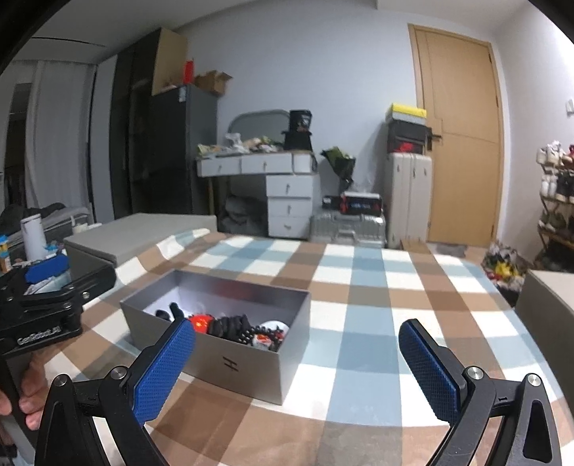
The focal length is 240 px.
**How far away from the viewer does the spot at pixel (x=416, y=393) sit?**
about 0.161 metres

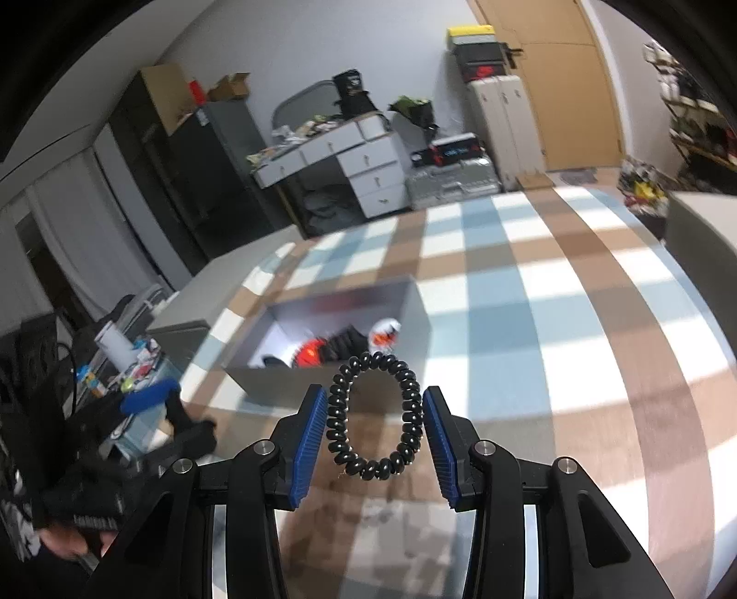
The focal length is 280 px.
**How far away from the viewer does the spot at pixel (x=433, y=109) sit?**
about 1.420 metres

